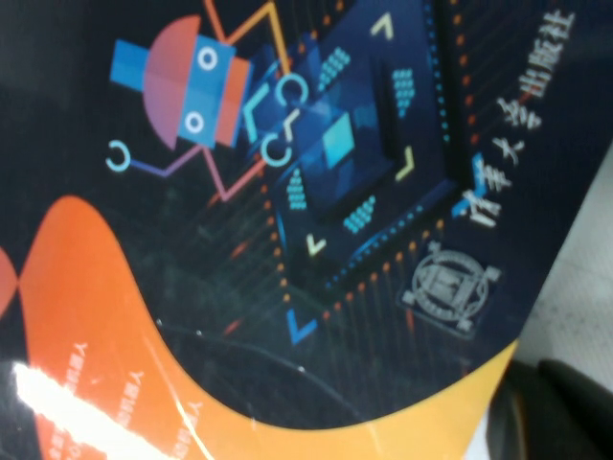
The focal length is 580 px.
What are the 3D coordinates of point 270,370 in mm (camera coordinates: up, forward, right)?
(-26, 119, -7)

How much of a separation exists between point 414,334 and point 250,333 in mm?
33

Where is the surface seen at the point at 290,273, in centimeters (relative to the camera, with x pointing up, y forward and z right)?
(-0.6, 11.3, -0.3)

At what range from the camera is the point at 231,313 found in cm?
11.7

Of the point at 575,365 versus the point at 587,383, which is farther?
the point at 575,365

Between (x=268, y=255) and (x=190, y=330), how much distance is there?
24mm

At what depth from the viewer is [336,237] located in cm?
10.9

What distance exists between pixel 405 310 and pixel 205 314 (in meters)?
0.040

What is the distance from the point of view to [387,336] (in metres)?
0.112

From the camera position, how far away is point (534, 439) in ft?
0.282

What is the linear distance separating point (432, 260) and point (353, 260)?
14 millimetres

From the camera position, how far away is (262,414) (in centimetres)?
12.2

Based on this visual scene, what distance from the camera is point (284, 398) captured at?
12.0 cm

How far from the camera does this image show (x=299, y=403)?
11.9cm

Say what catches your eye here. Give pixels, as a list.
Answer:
- cover [287, 210]

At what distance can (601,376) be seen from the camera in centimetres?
12.2
